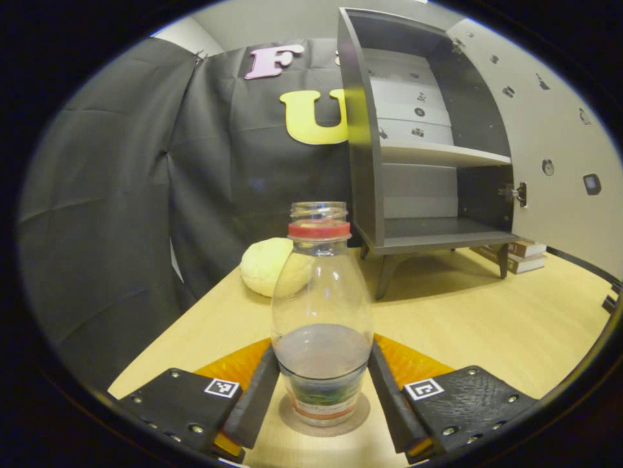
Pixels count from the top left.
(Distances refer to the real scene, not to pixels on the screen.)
From the spot at pixel (219, 312), how far is the spot at pixel (396, 227)?
about 0.49 meters
How far away does the spot at pixel (396, 227) sit from the point where this was shot?
about 0.50 meters
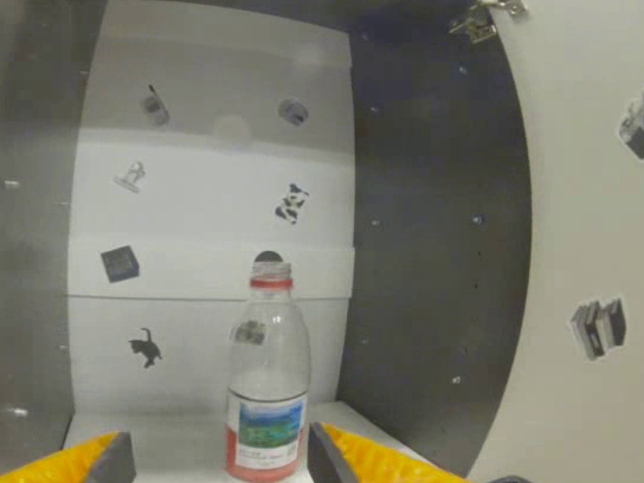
From the spot at pixel (229, 72), how far is the spot at pixel (385, 343)?
about 0.43 meters
How far away does the spot at pixel (385, 343) sit from the point where this was shot?
about 0.42 meters
